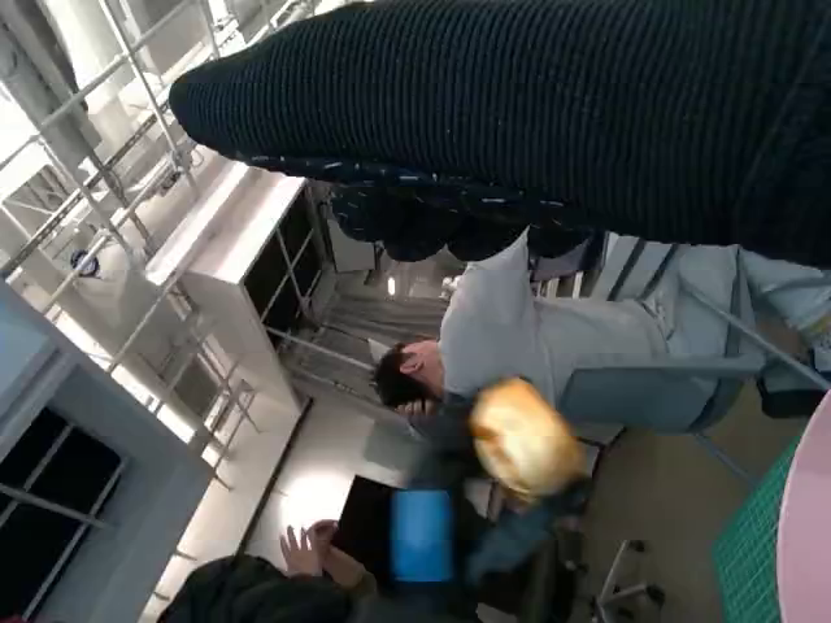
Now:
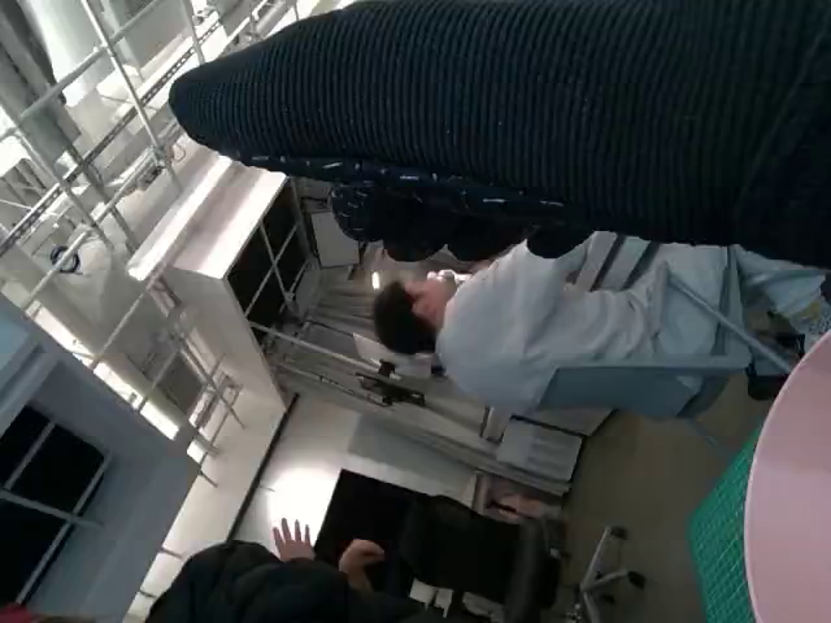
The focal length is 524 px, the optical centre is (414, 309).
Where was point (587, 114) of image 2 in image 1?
on the gripper
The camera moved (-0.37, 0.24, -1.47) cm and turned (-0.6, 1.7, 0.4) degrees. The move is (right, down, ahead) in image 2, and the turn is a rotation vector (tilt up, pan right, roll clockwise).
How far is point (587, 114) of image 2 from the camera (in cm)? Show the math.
Same point in image 1: it moves with the camera, so can't triangulate
Estimated depth ≈ 7.4 cm
